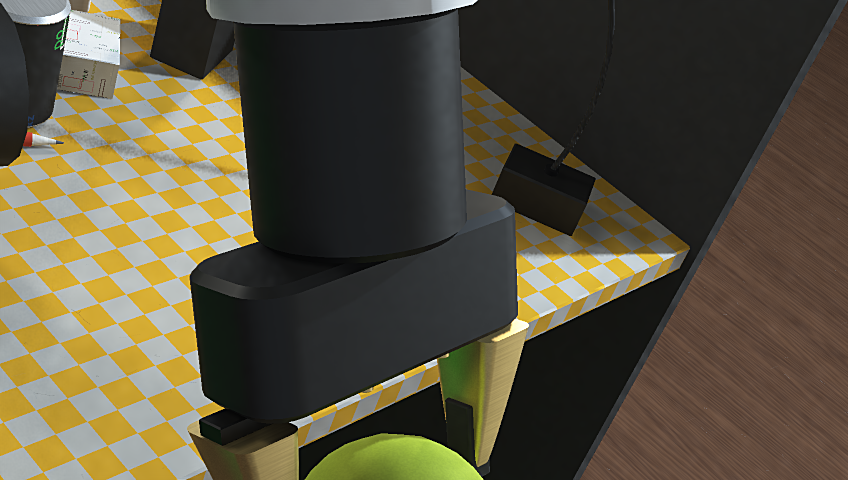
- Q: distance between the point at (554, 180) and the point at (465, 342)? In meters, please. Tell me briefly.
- Looks like 0.82 m.
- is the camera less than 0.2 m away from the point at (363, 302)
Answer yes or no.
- No
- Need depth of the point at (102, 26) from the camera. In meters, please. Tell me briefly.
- Around 1.21 m.
